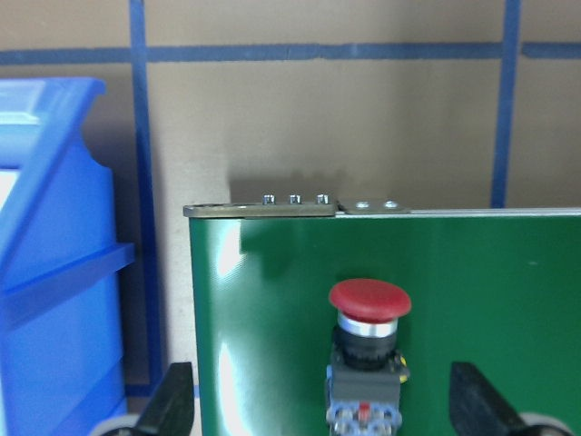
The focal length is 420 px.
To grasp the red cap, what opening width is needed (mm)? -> About 23 millimetres.
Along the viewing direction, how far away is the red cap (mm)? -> About 216 millimetres.
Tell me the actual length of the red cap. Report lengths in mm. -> About 41 millimetres.
